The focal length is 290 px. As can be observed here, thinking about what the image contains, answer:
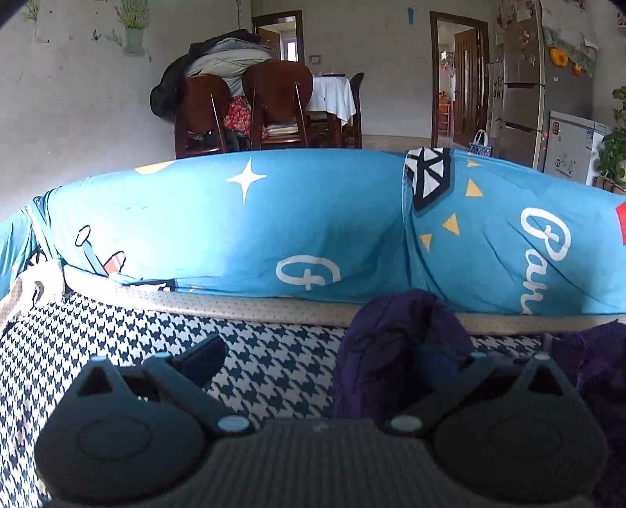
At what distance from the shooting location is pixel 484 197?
274 millimetres

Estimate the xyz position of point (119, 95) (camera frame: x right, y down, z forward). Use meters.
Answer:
(-0.947, -0.827, 0.945)

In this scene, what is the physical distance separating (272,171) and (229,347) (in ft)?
0.661

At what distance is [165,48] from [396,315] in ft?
6.232

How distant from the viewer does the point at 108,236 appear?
1.259ft

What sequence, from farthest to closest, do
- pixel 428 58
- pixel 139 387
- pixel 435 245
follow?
1. pixel 428 58
2. pixel 435 245
3. pixel 139 387

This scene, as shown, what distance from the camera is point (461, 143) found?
11.592 feet

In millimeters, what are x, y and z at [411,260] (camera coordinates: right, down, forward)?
(97, -10, 299)

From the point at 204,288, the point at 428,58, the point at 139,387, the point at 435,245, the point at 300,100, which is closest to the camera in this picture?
the point at 139,387

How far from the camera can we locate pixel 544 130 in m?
1.431

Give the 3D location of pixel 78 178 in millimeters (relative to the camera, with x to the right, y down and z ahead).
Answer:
(-991, -376, 847)

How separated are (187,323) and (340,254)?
203 millimetres

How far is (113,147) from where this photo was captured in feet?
3.317

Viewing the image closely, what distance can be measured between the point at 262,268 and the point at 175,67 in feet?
4.611

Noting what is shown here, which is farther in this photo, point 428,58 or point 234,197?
point 428,58

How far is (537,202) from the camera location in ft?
0.853

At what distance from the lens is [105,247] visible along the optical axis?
39.2 cm

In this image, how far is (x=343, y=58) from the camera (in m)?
3.063

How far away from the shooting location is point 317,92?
1.474 meters

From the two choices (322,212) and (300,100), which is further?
(300,100)

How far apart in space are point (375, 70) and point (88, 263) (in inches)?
153.06

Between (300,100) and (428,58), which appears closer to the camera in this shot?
(300,100)

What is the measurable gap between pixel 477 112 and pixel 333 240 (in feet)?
13.386
